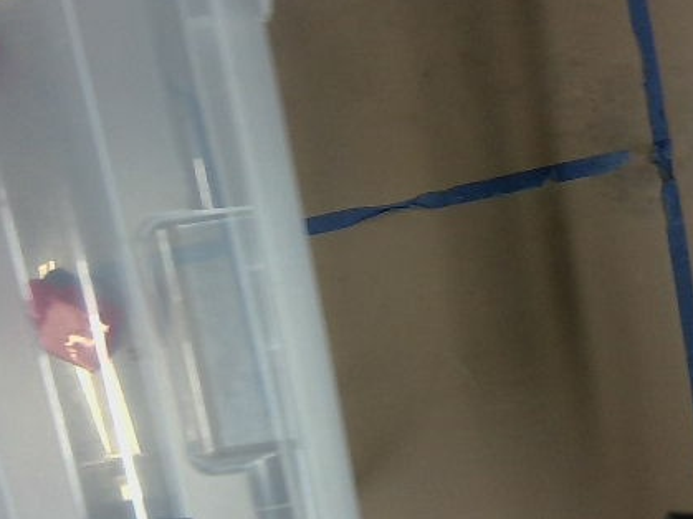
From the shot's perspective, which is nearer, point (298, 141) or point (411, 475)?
point (298, 141)

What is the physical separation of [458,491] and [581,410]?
0.08m

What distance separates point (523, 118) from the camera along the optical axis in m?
0.40

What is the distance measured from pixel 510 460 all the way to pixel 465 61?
0.735 feet

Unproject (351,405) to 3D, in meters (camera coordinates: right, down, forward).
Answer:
(0.003, 0.083, 0.436)

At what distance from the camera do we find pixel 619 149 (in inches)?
15.77

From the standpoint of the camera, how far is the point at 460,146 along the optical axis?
406 millimetres

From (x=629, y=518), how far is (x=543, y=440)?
0.07m

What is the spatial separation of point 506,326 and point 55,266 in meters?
0.25

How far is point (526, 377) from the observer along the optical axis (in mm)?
426

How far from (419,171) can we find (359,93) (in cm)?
5.2

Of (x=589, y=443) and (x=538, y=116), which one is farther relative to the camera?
(x=589, y=443)

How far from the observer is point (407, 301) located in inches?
16.66

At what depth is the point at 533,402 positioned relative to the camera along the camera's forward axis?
42.8 cm

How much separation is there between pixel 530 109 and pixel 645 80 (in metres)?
0.06

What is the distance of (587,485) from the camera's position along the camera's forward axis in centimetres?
43.5

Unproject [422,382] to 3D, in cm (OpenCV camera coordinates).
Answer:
(4.3, 7.0, 43.1)

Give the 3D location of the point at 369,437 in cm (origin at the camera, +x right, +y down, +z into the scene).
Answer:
(1.3, 10.2, 43.9)

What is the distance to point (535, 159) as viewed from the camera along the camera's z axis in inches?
15.93

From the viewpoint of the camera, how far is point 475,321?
1.386 ft

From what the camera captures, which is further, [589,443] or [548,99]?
[589,443]
